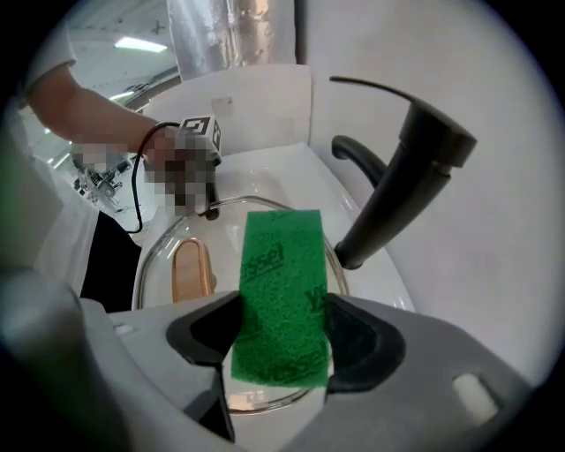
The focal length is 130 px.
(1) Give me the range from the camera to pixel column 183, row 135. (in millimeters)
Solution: 165 mm
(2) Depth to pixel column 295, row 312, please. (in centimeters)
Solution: 8.0 cm
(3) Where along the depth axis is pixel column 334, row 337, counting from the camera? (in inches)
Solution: 2.5 in
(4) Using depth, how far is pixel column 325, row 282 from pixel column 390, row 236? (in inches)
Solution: 2.8 in
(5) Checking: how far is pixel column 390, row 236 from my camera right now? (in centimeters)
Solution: 9.7 cm
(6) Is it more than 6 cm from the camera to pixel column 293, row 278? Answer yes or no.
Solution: yes
